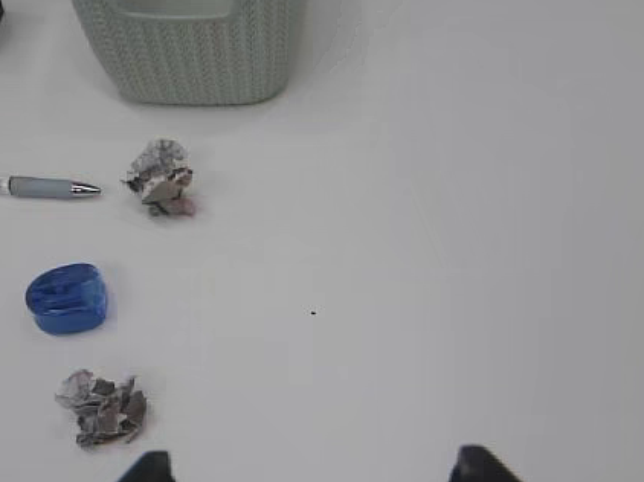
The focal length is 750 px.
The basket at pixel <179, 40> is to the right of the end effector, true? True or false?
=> false
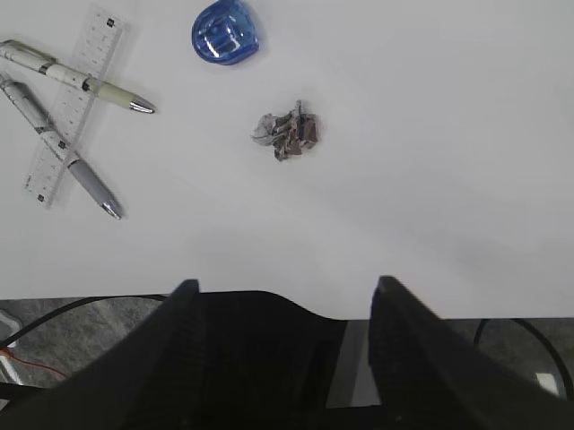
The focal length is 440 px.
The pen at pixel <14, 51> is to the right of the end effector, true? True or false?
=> false
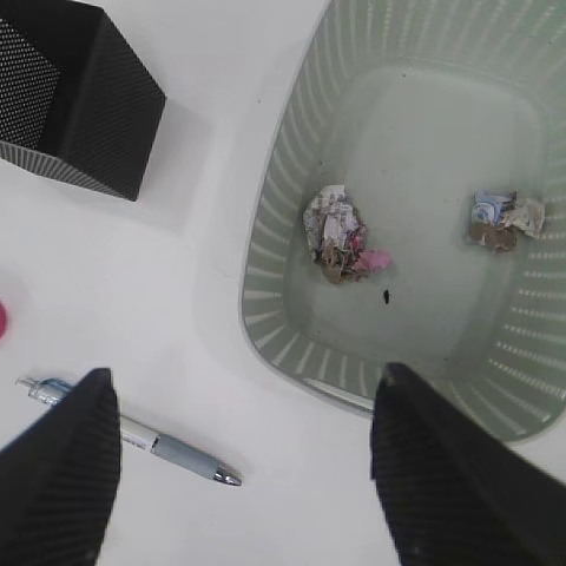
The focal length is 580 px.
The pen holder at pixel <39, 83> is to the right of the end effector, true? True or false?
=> false
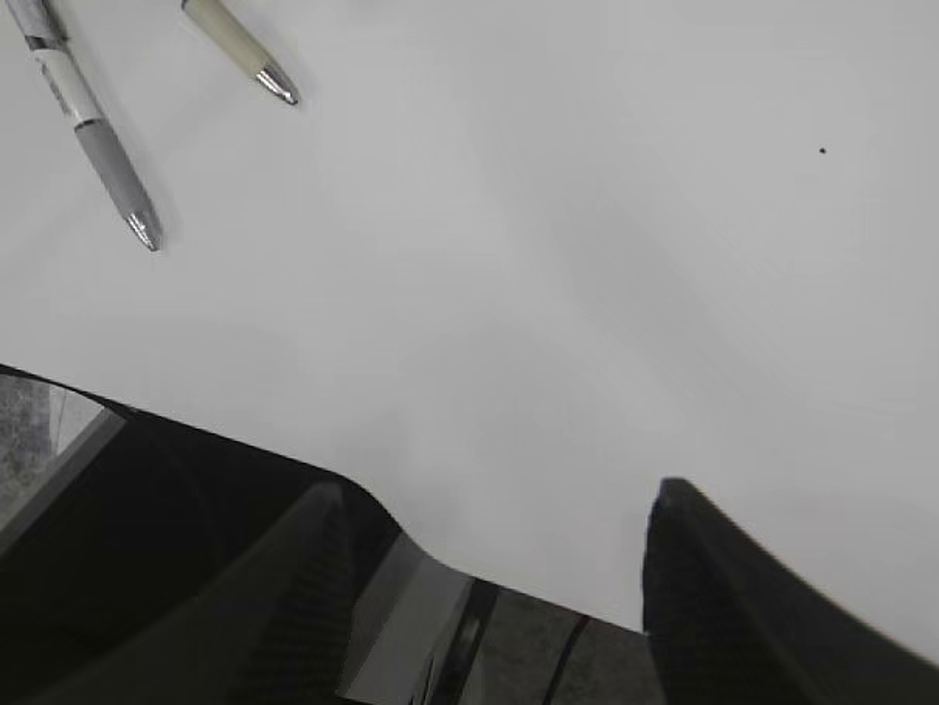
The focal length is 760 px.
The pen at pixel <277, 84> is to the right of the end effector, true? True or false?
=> false
